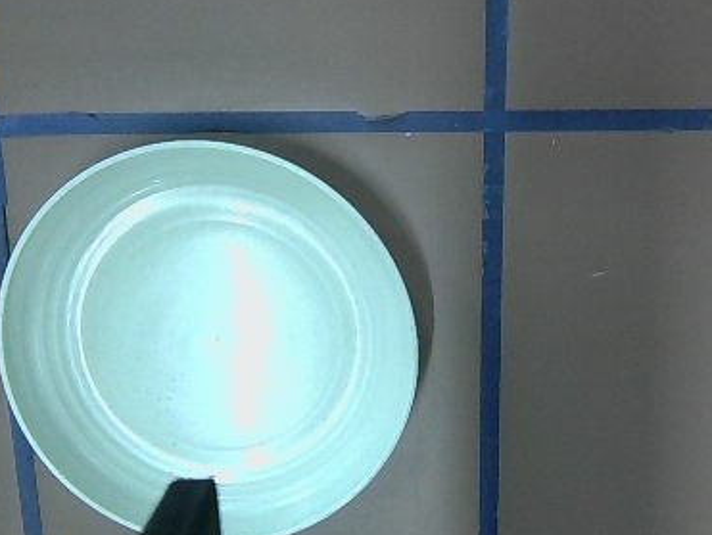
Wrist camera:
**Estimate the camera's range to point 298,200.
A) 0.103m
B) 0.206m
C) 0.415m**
C) 0.415m

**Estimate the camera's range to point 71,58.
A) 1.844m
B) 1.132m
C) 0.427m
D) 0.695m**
C) 0.427m

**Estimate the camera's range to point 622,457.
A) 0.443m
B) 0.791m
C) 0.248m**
A) 0.443m

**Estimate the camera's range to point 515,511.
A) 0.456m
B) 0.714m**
A) 0.456m

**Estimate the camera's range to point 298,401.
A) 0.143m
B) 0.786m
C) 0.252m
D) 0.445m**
D) 0.445m

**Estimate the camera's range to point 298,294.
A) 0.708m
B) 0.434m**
B) 0.434m

